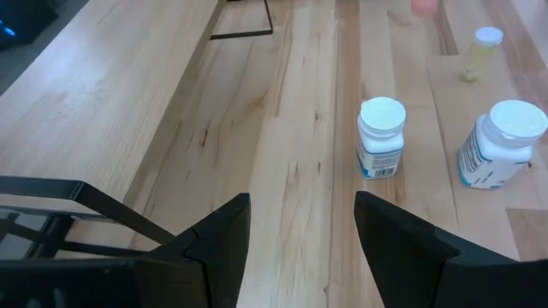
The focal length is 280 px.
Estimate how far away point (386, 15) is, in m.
0.454
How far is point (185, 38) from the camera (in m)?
0.264
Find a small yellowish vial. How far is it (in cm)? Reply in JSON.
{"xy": [490, 35], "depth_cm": 30.4}
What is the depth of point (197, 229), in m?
0.073
